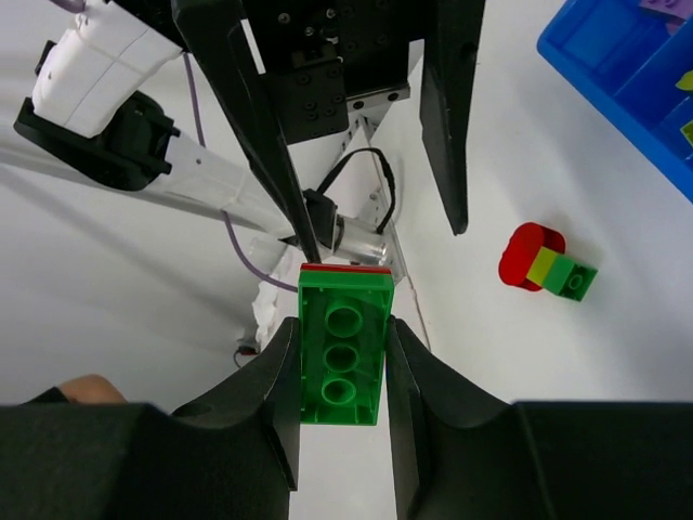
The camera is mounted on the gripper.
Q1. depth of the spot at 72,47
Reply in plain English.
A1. Relative to the camera, the spot at 72,47 sits at a depth of 12.0 inches.

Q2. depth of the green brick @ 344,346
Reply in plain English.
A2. Relative to the camera, the green brick @ 344,346 sits at a depth of 5.8 inches.

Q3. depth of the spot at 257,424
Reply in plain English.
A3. Relative to the camera, the spot at 257,424 sits at a depth of 2.4 inches.

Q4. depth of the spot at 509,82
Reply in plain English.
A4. Relative to the camera, the spot at 509,82 sits at a depth of 19.9 inches.

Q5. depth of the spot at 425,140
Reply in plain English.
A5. Relative to the camera, the spot at 425,140 sits at a depth of 8.9 inches.

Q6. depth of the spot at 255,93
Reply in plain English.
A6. Relative to the camera, the spot at 255,93 sits at a depth of 6.9 inches.

